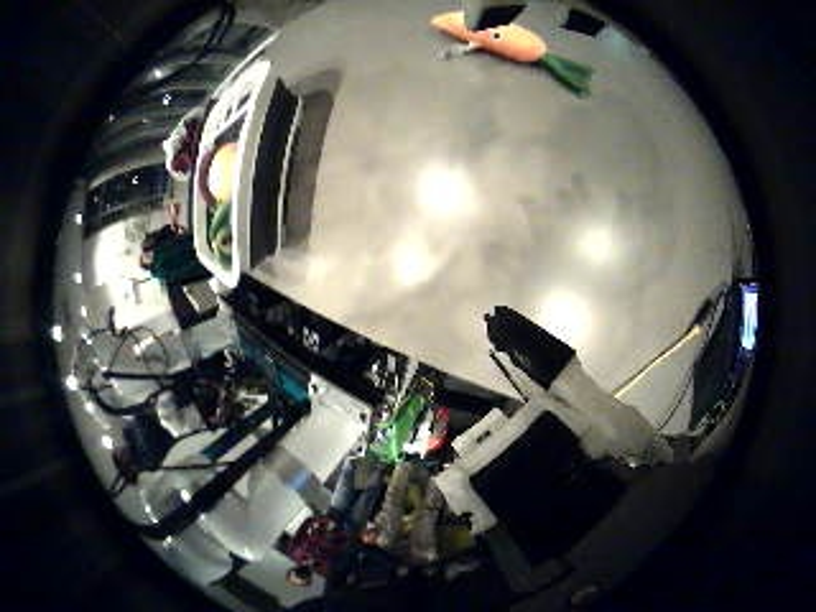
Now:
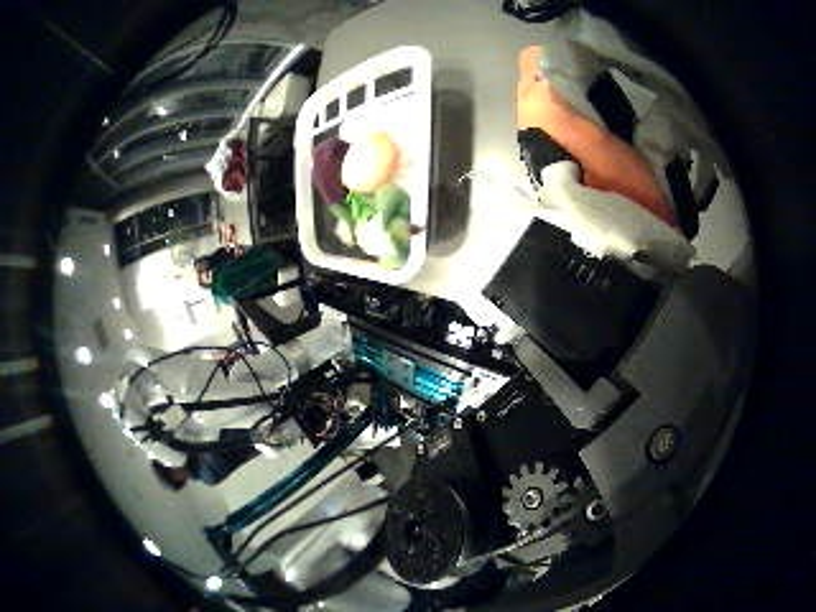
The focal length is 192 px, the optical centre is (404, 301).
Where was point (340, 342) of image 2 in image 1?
[228, 335]
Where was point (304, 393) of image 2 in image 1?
[193, 379]
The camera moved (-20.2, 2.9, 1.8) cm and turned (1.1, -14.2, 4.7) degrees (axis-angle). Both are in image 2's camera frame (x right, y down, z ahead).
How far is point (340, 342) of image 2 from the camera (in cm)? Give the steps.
Match in image 1: (228, 335)
Lens distortion: too large to triangulate
Depth by eye ~ 51.7 cm
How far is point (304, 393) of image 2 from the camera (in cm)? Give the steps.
Match in image 1: (193, 379)
Lens distortion: too large to triangulate
Depth by eye ~ 36.1 cm
